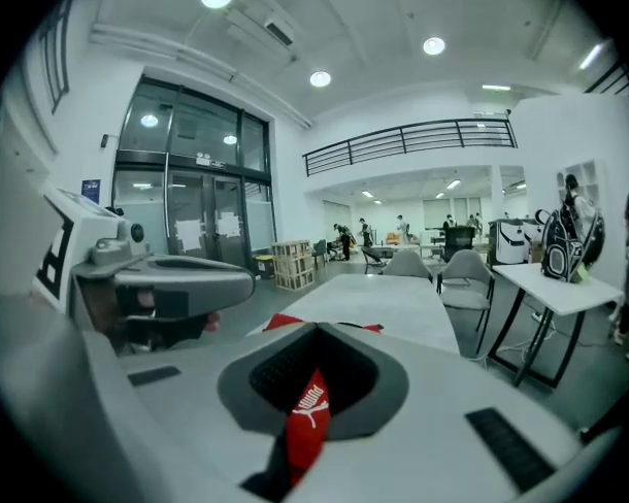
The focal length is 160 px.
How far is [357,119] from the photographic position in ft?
11.973

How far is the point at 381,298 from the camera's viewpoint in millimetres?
712

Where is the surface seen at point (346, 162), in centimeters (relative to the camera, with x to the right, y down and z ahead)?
(94.7, -260.9, 411.2)

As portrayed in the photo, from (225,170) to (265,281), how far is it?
104.34 inches

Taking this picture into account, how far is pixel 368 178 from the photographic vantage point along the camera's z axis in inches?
151.32

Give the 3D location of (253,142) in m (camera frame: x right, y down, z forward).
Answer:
(-1.674, -2.934, 3.531)

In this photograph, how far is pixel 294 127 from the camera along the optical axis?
4.203m

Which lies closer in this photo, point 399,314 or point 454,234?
point 399,314

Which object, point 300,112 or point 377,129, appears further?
point 300,112

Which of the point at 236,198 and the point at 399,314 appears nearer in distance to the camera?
the point at 399,314

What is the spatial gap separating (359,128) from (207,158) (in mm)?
4041

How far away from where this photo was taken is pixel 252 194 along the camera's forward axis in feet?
11.942

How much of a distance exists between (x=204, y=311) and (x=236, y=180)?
3.887 m

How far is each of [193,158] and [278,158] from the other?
86.08 inches

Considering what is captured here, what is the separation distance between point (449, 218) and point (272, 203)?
526.2 centimetres

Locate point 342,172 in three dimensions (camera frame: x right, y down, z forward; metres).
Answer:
(0.806, -2.249, 4.097)

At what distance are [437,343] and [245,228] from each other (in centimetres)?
374.2

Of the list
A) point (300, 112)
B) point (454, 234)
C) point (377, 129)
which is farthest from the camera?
point (300, 112)

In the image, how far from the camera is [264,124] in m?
3.679

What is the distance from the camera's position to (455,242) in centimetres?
201.3

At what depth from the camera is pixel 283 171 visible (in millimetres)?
3965

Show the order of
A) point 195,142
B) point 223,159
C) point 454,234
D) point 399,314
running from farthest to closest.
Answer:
point 223,159 > point 195,142 > point 454,234 > point 399,314

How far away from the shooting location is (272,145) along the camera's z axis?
12.283ft
